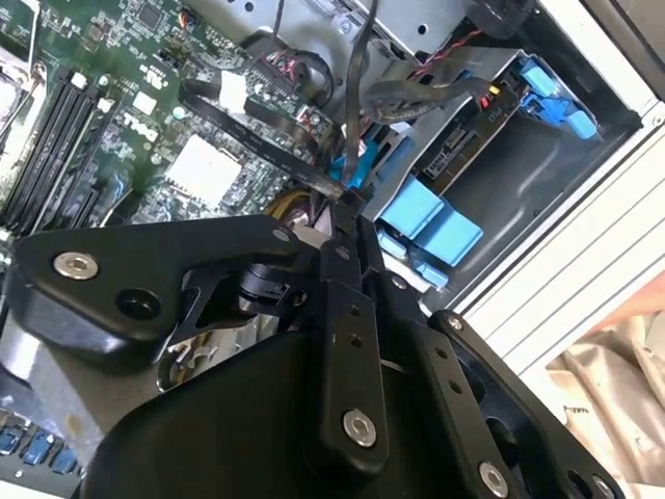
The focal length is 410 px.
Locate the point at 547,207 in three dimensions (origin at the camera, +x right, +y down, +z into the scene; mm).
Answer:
(111, -22, 211)

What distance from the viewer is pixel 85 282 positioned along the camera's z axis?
0.067 m

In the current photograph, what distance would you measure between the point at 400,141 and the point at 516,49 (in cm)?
7.9

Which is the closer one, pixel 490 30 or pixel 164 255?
pixel 164 255

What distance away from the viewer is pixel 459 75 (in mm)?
222

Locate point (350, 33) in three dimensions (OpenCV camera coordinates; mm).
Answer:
(14, -159, 301)

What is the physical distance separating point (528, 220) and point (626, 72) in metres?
0.079

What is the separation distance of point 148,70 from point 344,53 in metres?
0.143

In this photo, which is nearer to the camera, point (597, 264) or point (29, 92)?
point (29, 92)

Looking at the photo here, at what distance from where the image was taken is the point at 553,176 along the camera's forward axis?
0.739 feet

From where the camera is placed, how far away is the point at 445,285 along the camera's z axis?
244 mm

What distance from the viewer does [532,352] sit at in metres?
0.486

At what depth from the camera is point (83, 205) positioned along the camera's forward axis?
12.68 inches

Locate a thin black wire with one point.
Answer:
[254,141]

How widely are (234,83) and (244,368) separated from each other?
10.68 inches

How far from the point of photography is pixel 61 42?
0.278m

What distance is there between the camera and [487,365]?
4.07 inches

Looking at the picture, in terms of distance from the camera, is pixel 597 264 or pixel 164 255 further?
pixel 597 264
